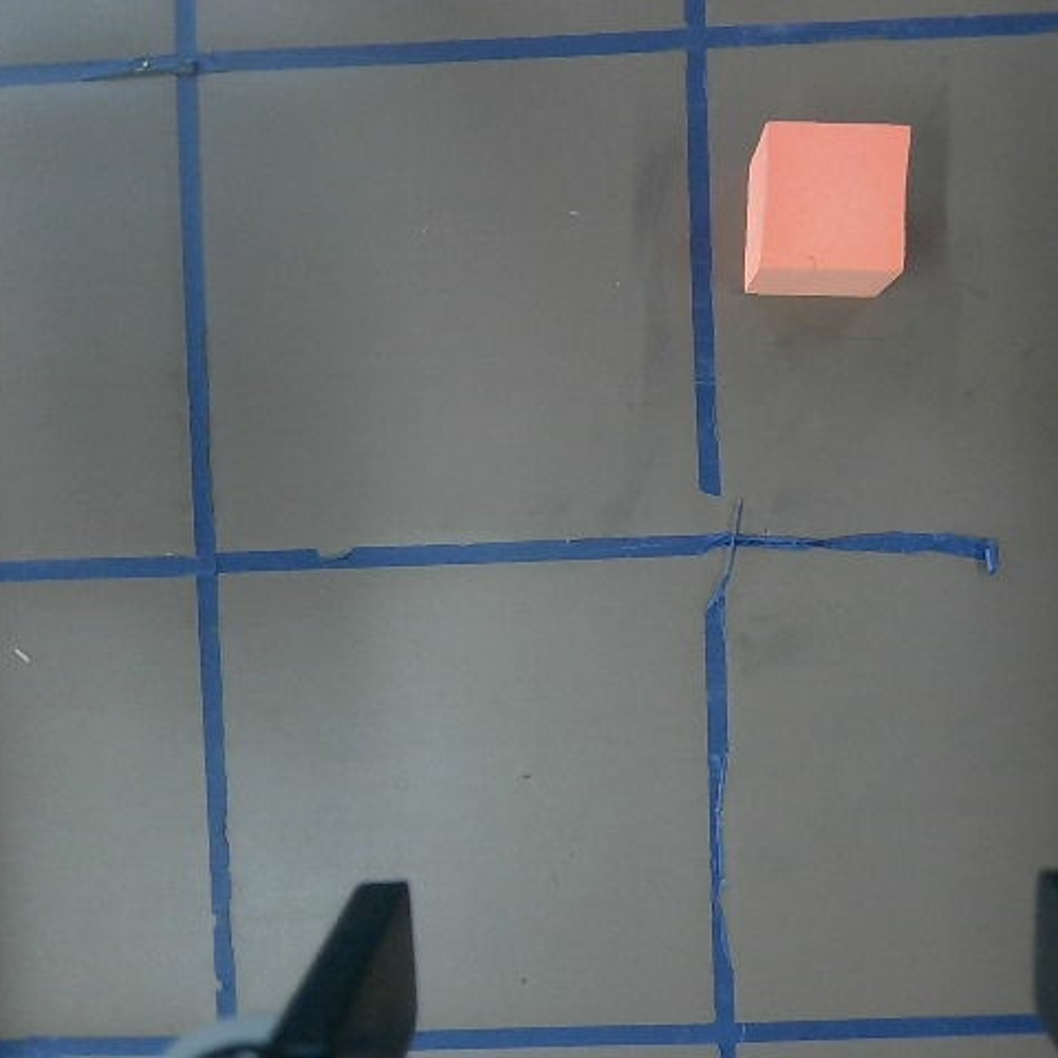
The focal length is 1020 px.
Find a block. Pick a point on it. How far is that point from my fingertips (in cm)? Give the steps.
Where the fingertips would meet: pixel (717, 901), depth ≈ 16.0 cm
Block: pixel (825, 219), depth ≈ 42.3 cm
Ahead = object depth − fingertip depth = 42.3 − 16.0 = 26.3 cm
Right of the fingertips ≈ 6.4 cm
Down from the fingertips ≈ -18.8 cm
Straight-line distance = √(ahead² + right² + down²) = √(26.3² + 6.4² + (-18.8)²) = 33.0 cm
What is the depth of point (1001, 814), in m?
0.488
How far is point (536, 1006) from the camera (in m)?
0.496
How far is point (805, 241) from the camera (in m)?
0.424
